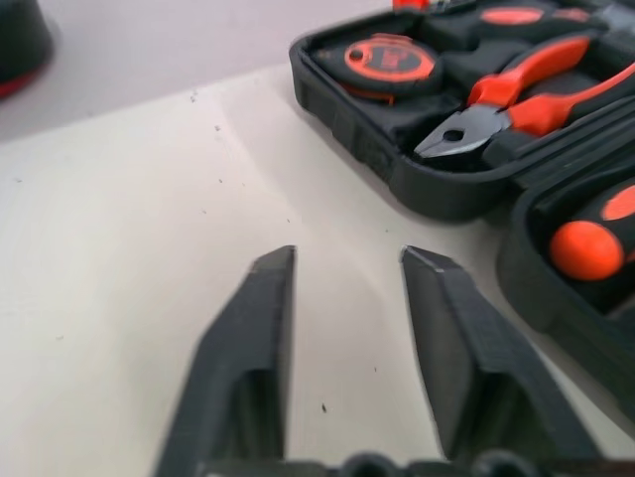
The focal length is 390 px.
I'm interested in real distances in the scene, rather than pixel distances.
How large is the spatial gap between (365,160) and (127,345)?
12.7 cm

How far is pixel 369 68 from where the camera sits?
209 millimetres

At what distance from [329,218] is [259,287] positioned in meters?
0.103

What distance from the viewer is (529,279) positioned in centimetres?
12.7

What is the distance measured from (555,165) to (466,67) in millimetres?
89

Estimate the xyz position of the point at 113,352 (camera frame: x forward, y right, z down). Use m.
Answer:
(0.139, -0.073, 0.040)

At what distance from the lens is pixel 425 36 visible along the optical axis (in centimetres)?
24.3

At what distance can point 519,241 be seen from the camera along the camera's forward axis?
0.423 feet

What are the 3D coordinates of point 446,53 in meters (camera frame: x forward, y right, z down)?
(0.229, 0.076, -0.110)

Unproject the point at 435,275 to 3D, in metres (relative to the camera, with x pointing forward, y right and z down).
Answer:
(0.088, 0.026, 0.008)

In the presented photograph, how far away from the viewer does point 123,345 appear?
14.1cm

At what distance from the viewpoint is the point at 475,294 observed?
0.261 ft

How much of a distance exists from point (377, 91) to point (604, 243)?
0.121 m

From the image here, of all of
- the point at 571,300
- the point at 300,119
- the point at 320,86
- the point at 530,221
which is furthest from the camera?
the point at 300,119

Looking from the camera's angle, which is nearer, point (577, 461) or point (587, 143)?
point (577, 461)

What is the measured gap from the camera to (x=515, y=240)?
0.130m

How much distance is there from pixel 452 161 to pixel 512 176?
2.7cm

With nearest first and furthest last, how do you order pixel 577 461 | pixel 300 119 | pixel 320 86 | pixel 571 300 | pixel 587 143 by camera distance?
pixel 577 461
pixel 571 300
pixel 587 143
pixel 320 86
pixel 300 119

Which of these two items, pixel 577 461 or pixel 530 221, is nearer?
pixel 577 461

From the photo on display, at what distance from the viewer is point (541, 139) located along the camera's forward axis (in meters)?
0.167

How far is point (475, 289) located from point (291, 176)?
134 mm

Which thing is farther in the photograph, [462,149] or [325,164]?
[325,164]

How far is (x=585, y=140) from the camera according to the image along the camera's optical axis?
0.552 feet
